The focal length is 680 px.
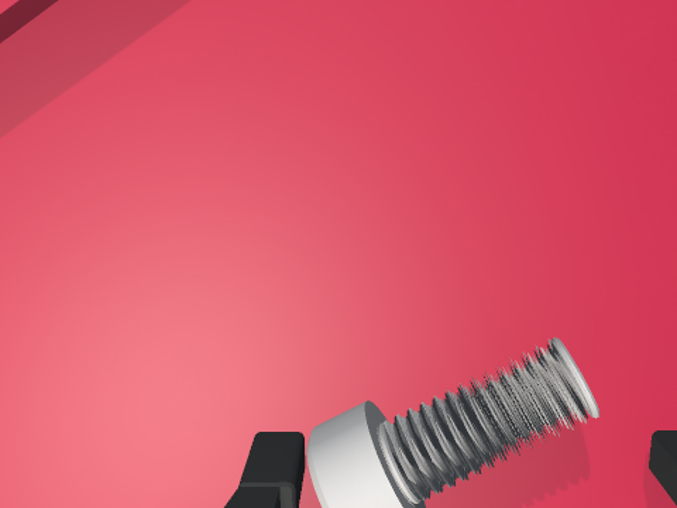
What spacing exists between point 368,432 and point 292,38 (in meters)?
0.068

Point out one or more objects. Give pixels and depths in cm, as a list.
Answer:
- tray [361,237]: 12.6 cm
- bolt [443,435]: 11.7 cm

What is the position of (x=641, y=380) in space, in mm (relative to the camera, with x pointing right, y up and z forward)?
(59, -25, 131)

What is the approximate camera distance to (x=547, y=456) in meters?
0.136

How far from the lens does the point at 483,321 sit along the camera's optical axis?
0.129m

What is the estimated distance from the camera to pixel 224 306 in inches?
5.10

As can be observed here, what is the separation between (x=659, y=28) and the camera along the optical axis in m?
0.115

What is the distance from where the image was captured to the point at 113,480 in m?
0.139

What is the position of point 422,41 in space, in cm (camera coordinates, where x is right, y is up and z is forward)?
(1.5, 3.7, 11.7)

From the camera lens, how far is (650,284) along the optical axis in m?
0.126

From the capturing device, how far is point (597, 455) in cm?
13.5

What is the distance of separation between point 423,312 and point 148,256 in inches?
2.06

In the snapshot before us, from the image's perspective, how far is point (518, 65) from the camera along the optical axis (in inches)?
4.63

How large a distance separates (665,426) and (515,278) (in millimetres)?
44
